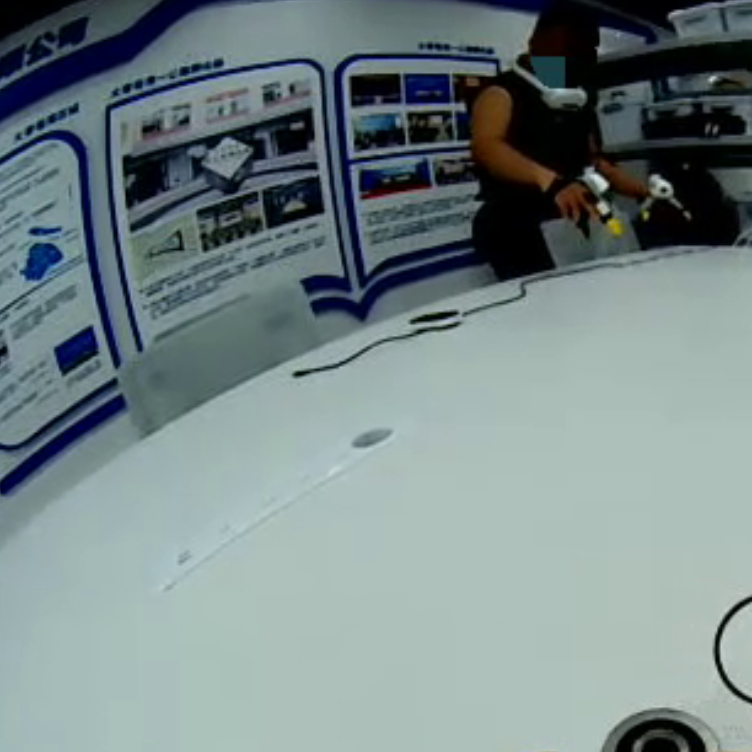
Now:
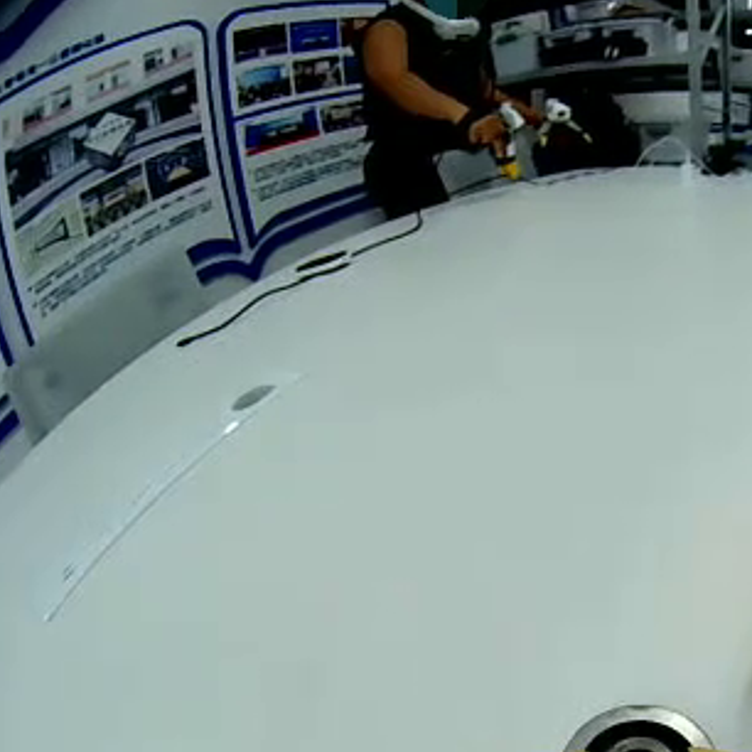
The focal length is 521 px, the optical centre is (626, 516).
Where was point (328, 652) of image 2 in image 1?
[429, 647]
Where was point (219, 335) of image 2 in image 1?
[336, 372]
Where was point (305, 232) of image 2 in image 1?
[414, 279]
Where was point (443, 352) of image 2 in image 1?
[544, 420]
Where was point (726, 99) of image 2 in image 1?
out of view
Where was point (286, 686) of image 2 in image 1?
[390, 669]
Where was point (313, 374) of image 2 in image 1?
[427, 424]
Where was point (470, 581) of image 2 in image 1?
[552, 608]
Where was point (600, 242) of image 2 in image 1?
[691, 327]
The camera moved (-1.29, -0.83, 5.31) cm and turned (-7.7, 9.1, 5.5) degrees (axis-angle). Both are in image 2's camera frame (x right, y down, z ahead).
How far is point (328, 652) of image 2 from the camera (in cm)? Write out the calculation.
Same point in image 1: (429, 647)
Lens distortion: too large to triangulate
Depth ≈ 16.9 cm
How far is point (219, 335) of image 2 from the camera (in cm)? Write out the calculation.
Same point in image 1: (336, 372)
Lens distortion: too large to triangulate
Depth ≈ 51.2 cm
